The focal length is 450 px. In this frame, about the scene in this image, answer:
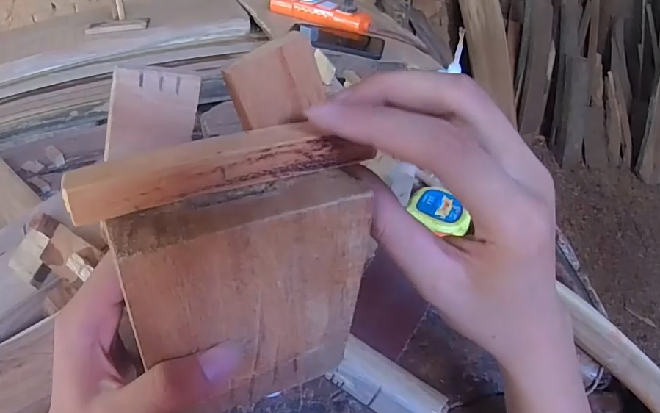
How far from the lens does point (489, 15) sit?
7.335ft

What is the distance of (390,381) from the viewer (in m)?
0.316

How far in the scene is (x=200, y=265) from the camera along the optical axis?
150 mm

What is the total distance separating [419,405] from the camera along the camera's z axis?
12.10 inches

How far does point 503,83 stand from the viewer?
2.203 meters

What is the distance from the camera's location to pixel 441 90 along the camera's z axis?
166 millimetres

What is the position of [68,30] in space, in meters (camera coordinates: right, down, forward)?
(-0.490, -0.380, 0.755)

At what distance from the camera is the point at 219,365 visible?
0.560 feet

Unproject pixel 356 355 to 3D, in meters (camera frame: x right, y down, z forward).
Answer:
(0.023, 0.108, 0.325)

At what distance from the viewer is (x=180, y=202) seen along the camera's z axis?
0.159 metres

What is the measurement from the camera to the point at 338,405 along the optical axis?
0.323 m
